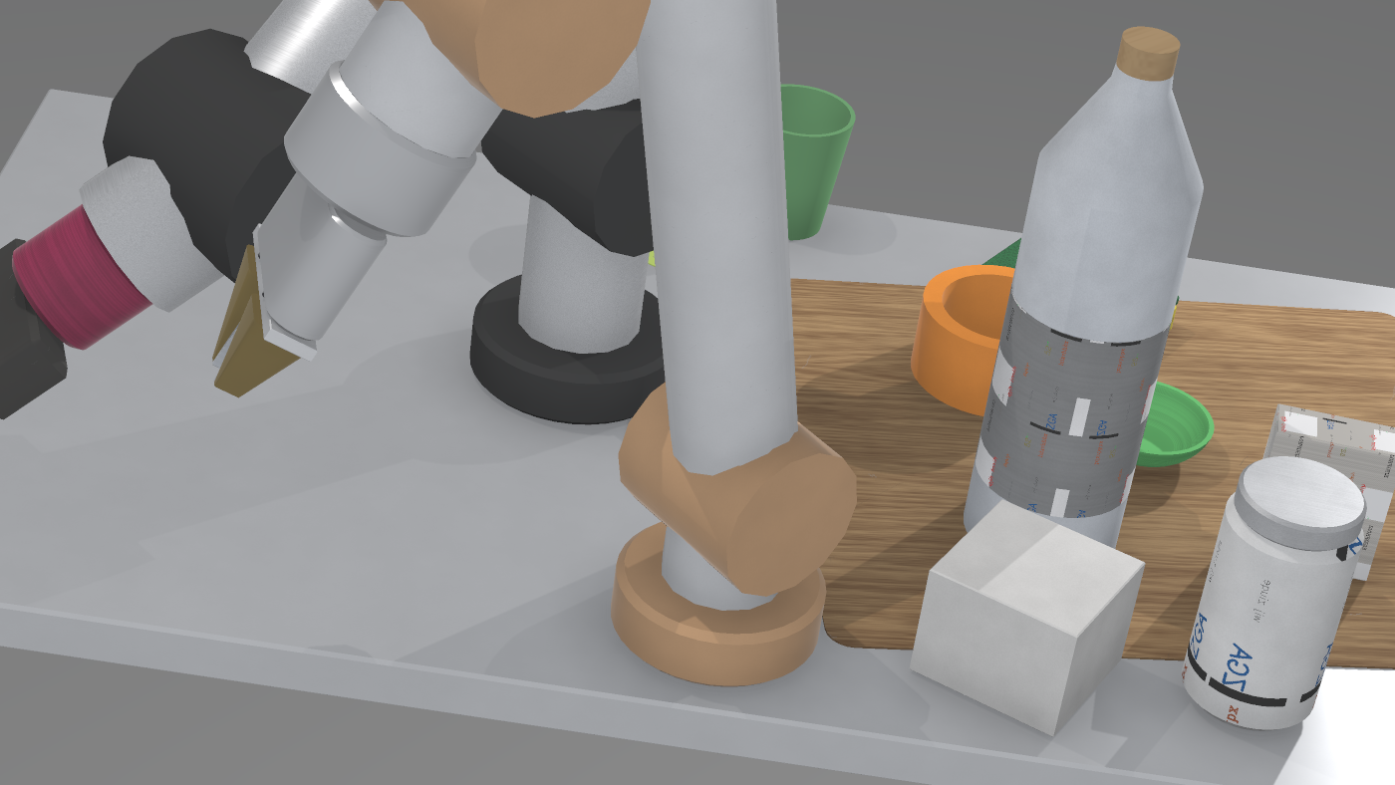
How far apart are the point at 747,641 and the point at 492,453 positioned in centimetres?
23.9

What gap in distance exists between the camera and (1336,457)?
1.66m

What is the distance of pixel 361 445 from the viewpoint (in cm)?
169.0

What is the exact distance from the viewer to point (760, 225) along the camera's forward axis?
4.590ft

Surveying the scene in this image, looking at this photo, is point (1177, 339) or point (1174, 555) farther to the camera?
point (1177, 339)

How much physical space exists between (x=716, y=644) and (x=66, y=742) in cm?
147.9

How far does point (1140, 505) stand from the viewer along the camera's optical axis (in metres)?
1.73

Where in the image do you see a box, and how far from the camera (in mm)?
[1026,617], 1520 mm

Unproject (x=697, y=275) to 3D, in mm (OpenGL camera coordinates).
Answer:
(0, 55, -1411)

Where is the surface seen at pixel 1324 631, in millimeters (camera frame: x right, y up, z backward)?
(322, -122, -1536)

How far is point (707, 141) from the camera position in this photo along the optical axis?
1359mm

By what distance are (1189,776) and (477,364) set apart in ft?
1.60

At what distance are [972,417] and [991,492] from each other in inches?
5.43

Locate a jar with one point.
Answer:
[1274, 593]

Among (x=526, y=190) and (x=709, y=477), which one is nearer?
(x=709, y=477)

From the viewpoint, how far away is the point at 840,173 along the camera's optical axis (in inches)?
156.99

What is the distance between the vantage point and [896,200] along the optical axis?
3945 millimetres

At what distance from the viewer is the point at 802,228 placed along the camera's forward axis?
1.94 meters

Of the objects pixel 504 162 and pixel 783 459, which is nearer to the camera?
pixel 783 459
